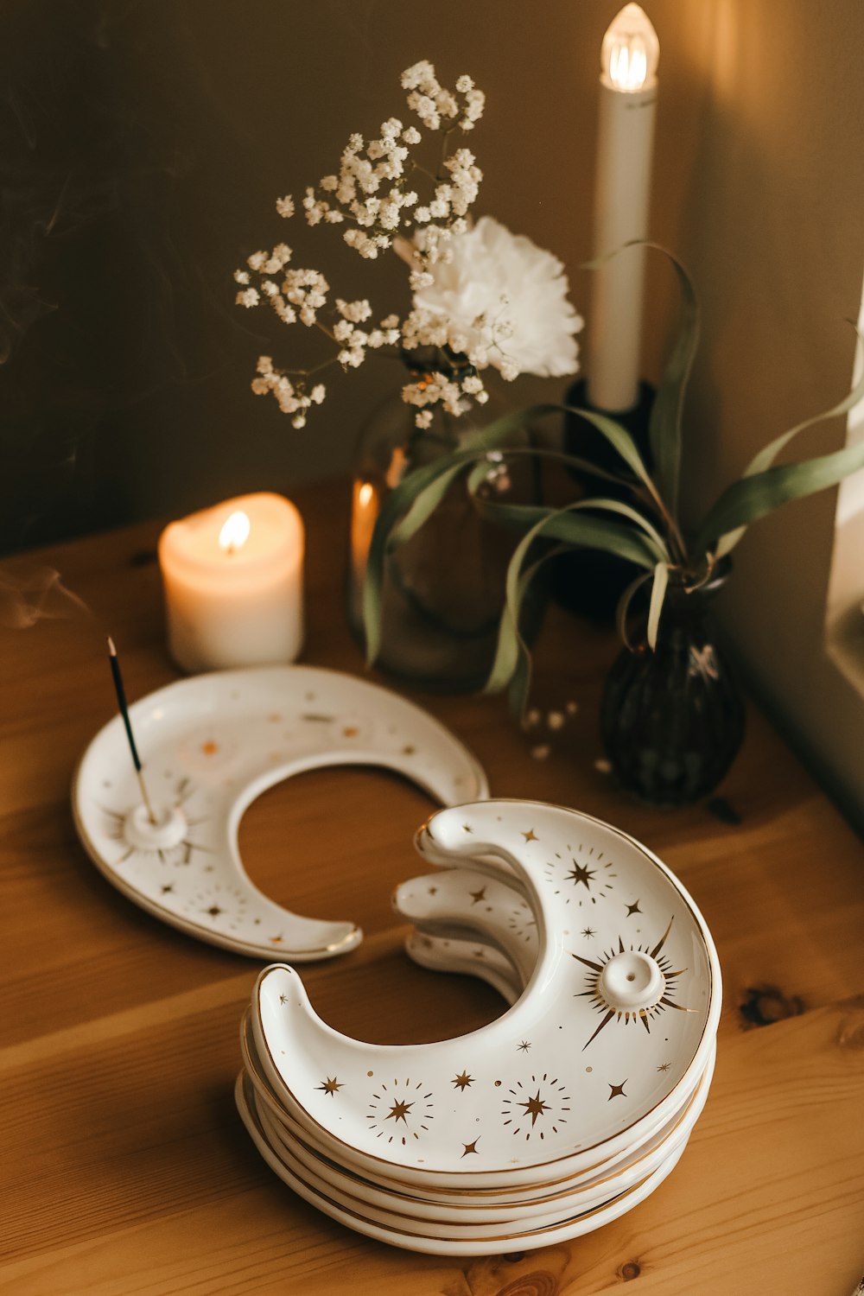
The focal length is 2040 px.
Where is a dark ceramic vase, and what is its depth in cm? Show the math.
Position in the image: (675, 705)
Edges: (659, 803), (693, 591)
Span in the image = sqrt((693 - 659)^2 + (803 - 591)^2) = 215 px
Physical span ≈ 7.8 cm
Distance = focal length * physical span / span in the image = 2040 * 7.8 / 215 = 74.0 cm
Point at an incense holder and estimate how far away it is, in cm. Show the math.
Position in the image: (228, 775)
Edges: (88, 853), (430, 717)
Span in the image = sqrt((430 - 88)^2 + (853 - 717)^2) = 368 px
Physical span ≈ 13.8 cm
Distance = focal length * physical span / span in the image = 2040 * 13.8 / 368 = 76.5 cm
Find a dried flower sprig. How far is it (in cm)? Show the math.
Position in the image: (434, 264)
Edges: (403, 73), (454, 415)
Span in the image = sqrt((454 - 403)^2 + (415 - 73)^2) = 346 px
Physical span ≈ 11.7 cm
Distance = focal length * physical span / span in the image = 2040 * 11.7 / 346 = 69.0 cm
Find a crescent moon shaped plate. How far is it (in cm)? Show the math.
Position in the image: (539, 1050)
Edges: (321, 1147), (695, 910)
Span in the image = sqrt((695 - 321)^2 + (1147 - 910)^2) = 443 px
Physical span ≈ 13.5 cm
Distance = focal length * physical span / span in the image = 2040 * 13.5 / 443 = 62.2 cm
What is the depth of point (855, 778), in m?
0.749
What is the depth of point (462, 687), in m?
0.804
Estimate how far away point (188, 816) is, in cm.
75.3
